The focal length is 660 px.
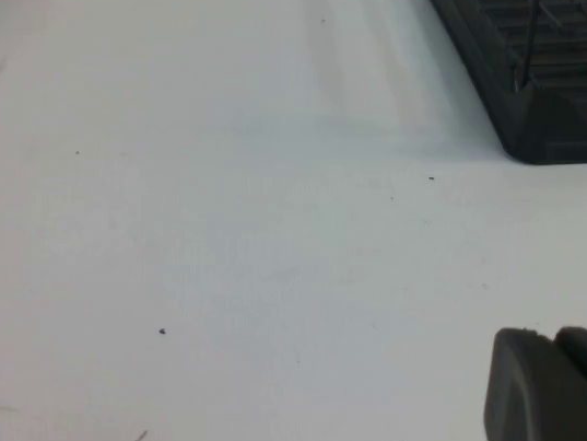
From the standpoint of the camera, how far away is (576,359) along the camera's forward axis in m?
0.101

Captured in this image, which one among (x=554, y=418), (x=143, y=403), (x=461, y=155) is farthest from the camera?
(x=461, y=155)

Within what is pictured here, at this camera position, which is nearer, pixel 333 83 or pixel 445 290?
pixel 445 290

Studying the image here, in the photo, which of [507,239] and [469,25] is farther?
[469,25]

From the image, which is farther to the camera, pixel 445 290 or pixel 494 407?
pixel 445 290

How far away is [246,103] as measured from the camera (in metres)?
0.437

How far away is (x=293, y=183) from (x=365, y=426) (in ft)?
0.506

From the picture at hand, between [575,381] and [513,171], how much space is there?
0.294 m

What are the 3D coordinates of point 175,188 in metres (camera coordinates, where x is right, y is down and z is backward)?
(-0.066, -0.018, -0.370)

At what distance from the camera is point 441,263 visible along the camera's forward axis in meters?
0.318

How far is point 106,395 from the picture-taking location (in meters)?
0.268

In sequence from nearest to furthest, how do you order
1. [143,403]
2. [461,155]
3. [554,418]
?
[554,418] → [143,403] → [461,155]

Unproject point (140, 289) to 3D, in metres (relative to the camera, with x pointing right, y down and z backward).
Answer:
(-0.072, 0.032, -0.312)

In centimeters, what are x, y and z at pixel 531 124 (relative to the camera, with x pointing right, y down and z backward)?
(13.4, -5.4, -37.8)

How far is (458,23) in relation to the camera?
1.542 feet

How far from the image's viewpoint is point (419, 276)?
1.024ft

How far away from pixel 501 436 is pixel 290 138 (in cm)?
31.4

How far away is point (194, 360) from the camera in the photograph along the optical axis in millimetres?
279

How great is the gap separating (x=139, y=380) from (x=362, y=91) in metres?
0.250

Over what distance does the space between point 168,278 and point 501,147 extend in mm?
204

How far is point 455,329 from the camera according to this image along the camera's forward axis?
0.288 metres

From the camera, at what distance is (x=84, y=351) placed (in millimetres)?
286

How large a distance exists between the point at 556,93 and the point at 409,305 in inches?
6.24
